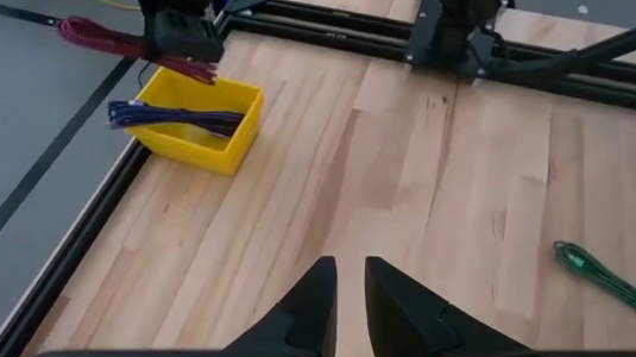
Question: Find the left/right offset of the yellow bin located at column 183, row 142 relative to the tips of the gripper.
Answer: 17.1cm left

Question: What is the forward (approach-axis) distance from the jaw tips to the yellow bin?
Answer: 36.2cm

